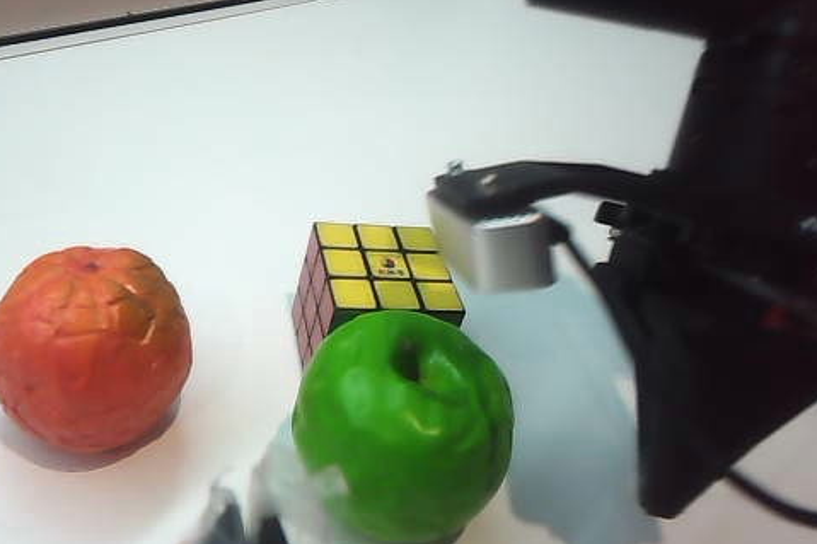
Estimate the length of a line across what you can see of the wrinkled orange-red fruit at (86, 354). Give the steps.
True size ≈ 7.3 cm
Opposite edges: (86, 248), (86, 451)
Size in the image = 451 - 248 = 203 px
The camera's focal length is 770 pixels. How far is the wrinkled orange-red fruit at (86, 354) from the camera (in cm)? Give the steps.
Distance from the camera = focal length · true size / size in the image = 770 · 7.3 / 203 = 27.7 cm
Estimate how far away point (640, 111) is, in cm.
65.5
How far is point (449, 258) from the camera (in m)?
0.239
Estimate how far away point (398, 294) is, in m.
0.320
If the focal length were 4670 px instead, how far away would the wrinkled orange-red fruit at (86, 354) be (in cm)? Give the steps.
Distance from the camera = focal length · true size / size in the image = 4670 · 7.3 / 203 = 167.9 cm
